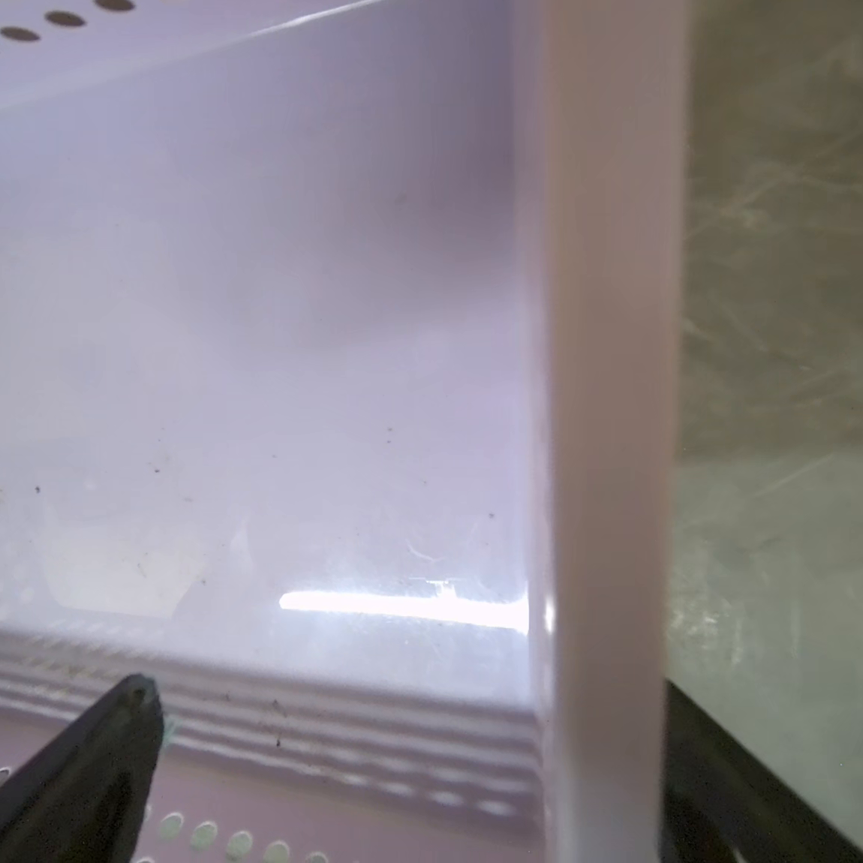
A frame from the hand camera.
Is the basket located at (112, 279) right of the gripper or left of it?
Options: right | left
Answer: left
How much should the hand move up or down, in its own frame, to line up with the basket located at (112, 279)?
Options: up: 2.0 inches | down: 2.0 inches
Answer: up: 2.0 inches
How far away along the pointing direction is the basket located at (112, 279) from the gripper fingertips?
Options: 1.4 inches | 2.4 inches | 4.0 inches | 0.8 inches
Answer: 4.0 inches
